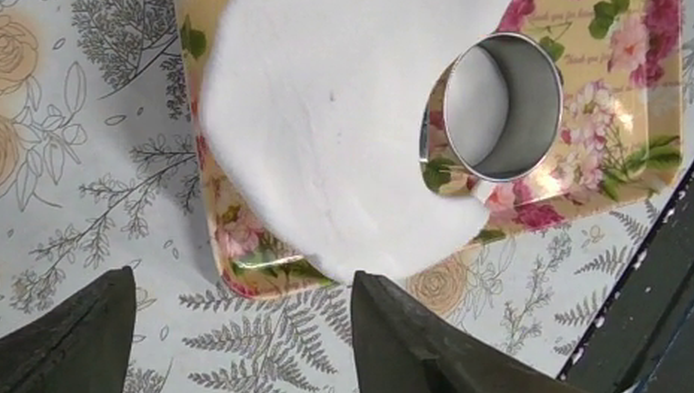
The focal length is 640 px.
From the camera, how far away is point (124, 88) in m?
0.259

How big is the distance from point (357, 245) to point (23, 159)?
0.449 ft

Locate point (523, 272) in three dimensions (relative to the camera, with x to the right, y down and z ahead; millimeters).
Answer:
(98, 44, 382)

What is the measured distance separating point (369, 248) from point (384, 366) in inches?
5.07

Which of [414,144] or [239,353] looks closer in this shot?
[414,144]

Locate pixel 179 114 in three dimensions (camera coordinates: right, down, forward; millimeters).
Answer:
(-73, -36, 272)

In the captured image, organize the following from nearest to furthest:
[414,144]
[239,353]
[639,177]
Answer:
[414,144]
[239,353]
[639,177]

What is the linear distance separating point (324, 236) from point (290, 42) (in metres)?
0.072

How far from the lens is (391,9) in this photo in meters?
0.211

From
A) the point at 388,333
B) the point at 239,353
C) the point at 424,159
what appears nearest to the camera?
the point at 388,333

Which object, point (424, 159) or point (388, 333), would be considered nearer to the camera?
point (388, 333)

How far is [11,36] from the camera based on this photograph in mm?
235

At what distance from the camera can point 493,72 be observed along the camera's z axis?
341mm

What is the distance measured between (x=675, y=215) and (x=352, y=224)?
0.288 m

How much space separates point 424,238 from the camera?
0.841 feet

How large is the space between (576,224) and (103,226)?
0.899 feet

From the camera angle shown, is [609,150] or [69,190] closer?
[69,190]

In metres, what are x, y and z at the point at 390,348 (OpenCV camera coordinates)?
(0.007, 0.026, 0.113)

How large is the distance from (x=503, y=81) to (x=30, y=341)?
0.295m

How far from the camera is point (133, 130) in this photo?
26.3cm

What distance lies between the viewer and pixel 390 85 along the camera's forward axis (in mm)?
221

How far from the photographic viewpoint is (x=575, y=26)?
37.5 cm

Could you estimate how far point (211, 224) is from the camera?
26.8 cm
